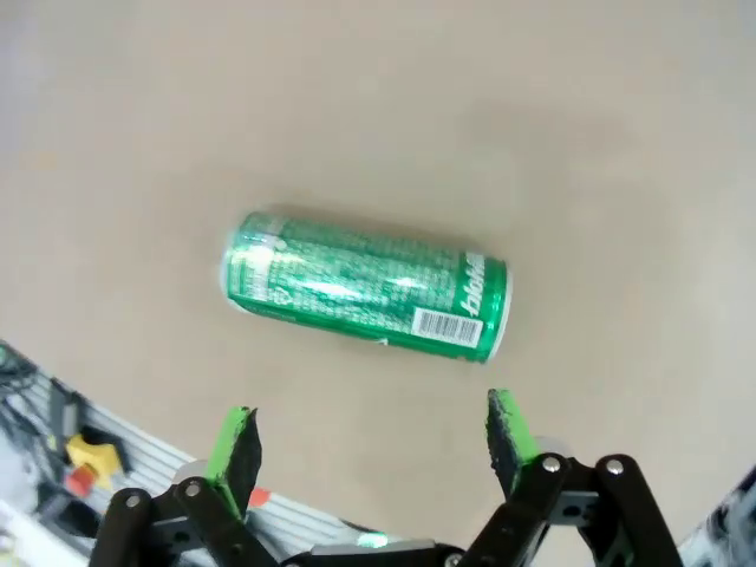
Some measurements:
will need to grip the can, how wide is it
[cm] -> 5
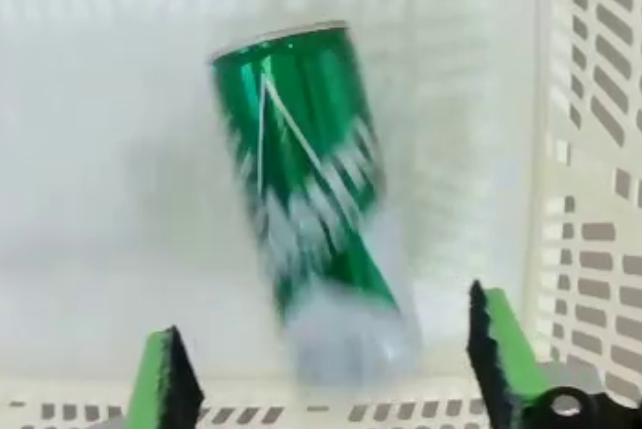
will need to grip the green can, how wide is it
[cm] -> 5
